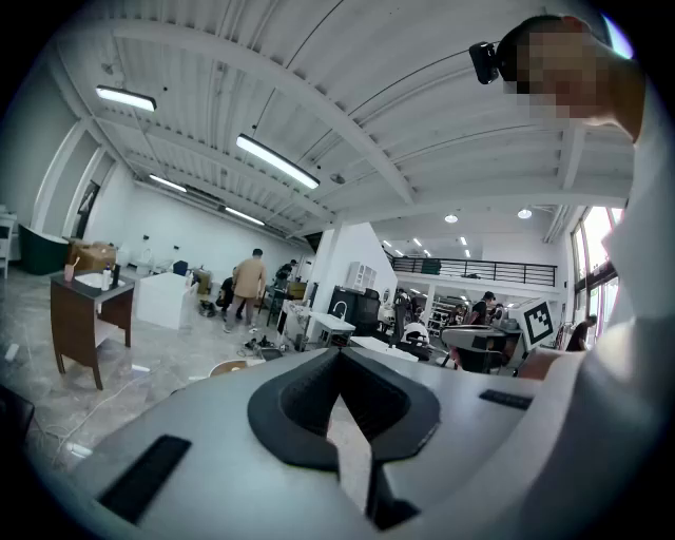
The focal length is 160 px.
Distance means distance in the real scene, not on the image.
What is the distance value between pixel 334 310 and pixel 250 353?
1.48m

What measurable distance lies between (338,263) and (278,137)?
235.2 cm

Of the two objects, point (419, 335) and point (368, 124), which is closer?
point (368, 124)

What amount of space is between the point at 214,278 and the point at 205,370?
166.10 inches

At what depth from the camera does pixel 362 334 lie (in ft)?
8.44

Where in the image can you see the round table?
[227,368]

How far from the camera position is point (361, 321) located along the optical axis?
2.60 m

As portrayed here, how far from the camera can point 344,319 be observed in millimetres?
2799

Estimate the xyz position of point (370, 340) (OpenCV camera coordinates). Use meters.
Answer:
(0.426, 0.917, 1.941)

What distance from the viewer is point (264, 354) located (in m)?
2.01

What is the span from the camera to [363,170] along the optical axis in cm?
198.7

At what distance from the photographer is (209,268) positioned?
4.38 metres

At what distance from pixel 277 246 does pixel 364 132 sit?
5172mm

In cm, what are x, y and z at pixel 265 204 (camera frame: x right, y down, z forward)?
(-199.4, -180.7, 397.4)

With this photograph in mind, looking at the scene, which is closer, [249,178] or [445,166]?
[445,166]

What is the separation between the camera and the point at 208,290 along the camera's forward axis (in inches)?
170.22

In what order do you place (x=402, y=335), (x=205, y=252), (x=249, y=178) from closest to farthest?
(x=402, y=335), (x=249, y=178), (x=205, y=252)

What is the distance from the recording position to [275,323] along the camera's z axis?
3.88 metres
